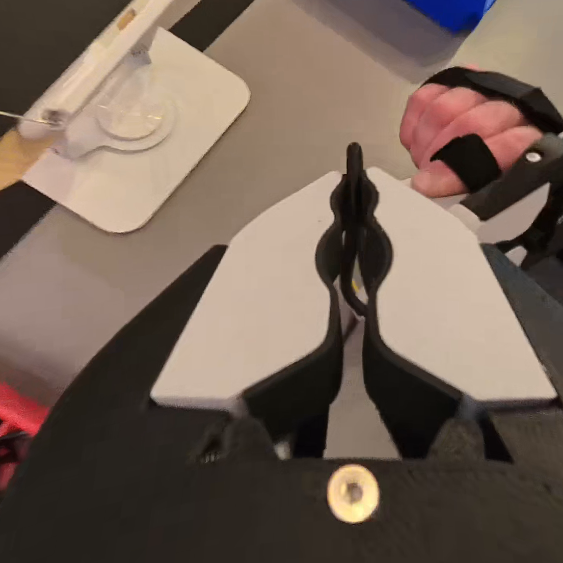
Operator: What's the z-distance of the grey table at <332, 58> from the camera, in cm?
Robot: Approx. 48.9 cm
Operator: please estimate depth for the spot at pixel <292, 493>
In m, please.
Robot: Approx. 0.055 m
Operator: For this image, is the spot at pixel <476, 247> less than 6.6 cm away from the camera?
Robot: No
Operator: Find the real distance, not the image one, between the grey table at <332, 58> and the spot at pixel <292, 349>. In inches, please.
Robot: Approx. 20.4 in
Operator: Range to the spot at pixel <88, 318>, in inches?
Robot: Approx. 16.9 in
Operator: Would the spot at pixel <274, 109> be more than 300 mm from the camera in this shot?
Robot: Yes
